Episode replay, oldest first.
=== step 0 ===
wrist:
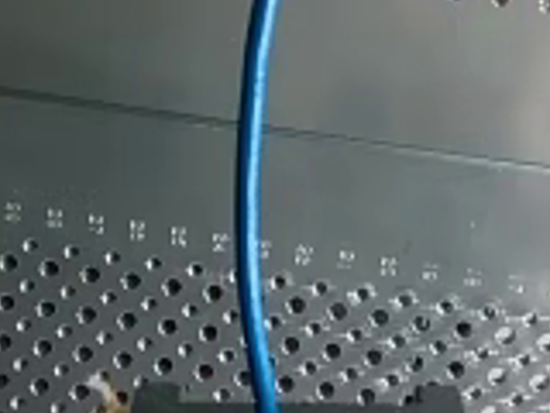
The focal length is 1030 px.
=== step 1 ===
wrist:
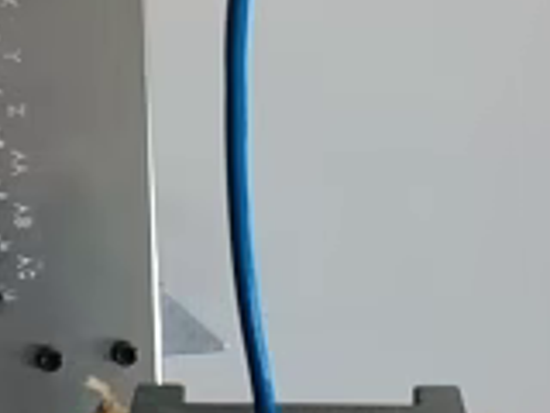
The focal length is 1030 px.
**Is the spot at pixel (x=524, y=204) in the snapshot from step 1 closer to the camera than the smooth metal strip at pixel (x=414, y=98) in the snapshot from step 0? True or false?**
false

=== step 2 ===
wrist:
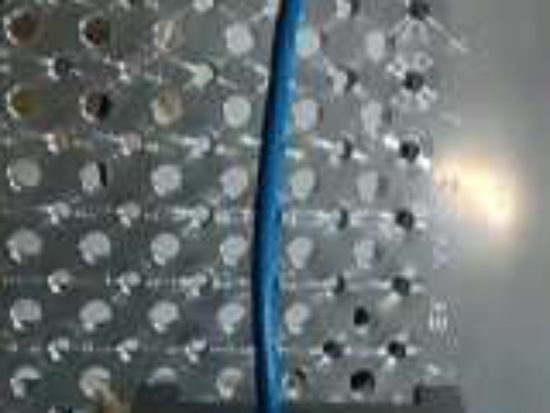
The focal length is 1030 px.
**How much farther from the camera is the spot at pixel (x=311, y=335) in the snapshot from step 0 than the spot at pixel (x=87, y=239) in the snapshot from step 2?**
193 millimetres

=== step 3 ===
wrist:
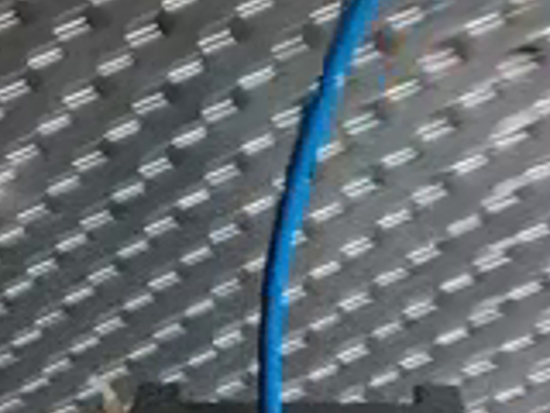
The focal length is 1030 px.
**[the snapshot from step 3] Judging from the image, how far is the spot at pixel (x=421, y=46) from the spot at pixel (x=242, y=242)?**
roughly 80 millimetres

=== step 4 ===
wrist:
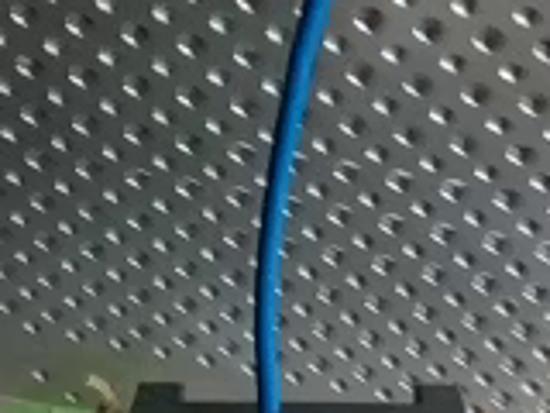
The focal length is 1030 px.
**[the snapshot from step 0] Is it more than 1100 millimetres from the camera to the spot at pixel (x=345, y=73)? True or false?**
false

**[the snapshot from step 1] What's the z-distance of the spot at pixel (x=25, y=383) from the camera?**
roughly 403 millimetres

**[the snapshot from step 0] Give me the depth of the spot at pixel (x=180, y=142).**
roughly 481 millimetres

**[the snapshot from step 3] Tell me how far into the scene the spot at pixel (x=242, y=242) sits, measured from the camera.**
roughly 312 millimetres

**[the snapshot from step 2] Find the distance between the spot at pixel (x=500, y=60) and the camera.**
roughly 305 millimetres

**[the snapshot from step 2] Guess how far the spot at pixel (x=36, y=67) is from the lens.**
roughly 292 millimetres

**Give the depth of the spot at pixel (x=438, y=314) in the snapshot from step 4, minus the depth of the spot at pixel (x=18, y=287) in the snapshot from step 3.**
85 millimetres

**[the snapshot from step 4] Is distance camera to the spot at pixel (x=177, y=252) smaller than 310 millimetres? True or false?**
false

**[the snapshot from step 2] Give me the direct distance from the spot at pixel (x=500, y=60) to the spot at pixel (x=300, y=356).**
roughly 104 millimetres

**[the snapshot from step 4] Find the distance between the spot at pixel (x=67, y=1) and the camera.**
roughly 368 millimetres

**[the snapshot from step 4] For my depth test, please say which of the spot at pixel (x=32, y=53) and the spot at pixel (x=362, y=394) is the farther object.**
the spot at pixel (x=362, y=394)

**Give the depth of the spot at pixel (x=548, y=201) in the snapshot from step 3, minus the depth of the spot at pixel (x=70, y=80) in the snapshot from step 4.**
-96 millimetres

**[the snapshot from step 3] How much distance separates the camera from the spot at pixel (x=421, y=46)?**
roughly 276 millimetres

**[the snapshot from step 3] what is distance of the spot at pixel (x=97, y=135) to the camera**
roughly 303 millimetres

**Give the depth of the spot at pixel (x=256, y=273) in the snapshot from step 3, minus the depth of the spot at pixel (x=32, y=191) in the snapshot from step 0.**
-173 millimetres

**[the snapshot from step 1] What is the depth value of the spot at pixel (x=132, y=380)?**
roughly 414 millimetres

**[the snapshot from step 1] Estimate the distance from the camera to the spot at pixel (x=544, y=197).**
roughly 1216 millimetres

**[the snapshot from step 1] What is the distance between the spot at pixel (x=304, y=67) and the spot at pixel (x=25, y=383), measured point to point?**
roughly 769 millimetres

